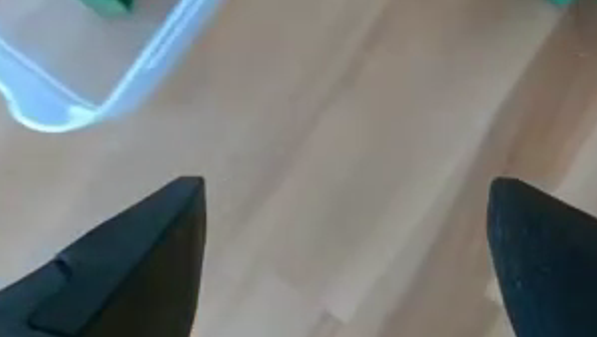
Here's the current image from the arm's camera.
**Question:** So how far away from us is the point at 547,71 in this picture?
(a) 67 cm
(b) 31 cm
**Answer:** b

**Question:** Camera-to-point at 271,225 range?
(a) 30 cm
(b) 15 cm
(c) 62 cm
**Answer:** a

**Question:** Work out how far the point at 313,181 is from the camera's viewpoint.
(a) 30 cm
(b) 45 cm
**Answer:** a

